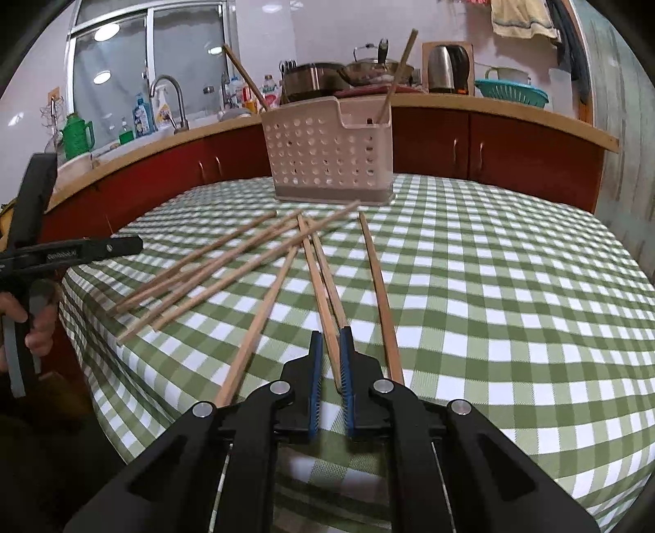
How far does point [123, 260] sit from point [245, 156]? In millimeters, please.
I get 692mm.
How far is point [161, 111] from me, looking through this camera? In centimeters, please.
I'd estimate 91.0cm.
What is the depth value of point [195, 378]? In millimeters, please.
Approximately 123mm.
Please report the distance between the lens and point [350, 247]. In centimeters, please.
23.1cm or so.
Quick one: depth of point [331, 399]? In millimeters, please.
112mm or so.
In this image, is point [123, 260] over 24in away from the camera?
nope
